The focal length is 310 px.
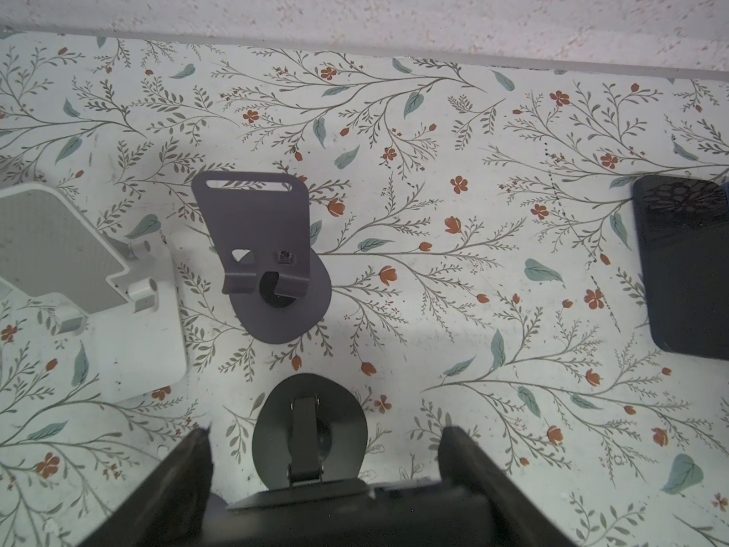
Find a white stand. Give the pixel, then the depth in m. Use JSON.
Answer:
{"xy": [44, 256], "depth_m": 0.155}

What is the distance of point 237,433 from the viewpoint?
0.218 meters

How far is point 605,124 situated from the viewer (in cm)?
31.8

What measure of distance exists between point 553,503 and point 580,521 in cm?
1.9

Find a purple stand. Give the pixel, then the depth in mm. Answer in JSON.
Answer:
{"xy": [267, 250], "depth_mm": 182}

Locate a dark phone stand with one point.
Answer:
(310, 426)

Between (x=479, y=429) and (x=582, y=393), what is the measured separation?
0.273 feet

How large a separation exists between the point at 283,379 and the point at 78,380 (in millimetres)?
159

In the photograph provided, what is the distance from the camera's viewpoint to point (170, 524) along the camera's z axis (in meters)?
0.066

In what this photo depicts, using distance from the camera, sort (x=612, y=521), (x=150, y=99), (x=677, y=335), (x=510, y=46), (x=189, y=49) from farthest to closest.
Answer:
(x=510, y=46)
(x=189, y=49)
(x=150, y=99)
(x=677, y=335)
(x=612, y=521)

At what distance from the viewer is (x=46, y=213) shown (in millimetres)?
140

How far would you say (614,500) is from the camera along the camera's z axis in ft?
0.750

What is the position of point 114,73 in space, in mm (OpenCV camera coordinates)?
(-263, -198, 293)

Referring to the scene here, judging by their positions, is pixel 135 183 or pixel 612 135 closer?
pixel 135 183

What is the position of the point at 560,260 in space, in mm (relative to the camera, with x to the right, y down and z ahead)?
(162, -10, 274)

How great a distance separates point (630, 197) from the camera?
296mm

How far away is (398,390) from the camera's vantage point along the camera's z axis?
235mm

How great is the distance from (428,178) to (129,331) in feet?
0.909

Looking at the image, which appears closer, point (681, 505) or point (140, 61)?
point (681, 505)

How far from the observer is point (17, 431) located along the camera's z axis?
0.202 m
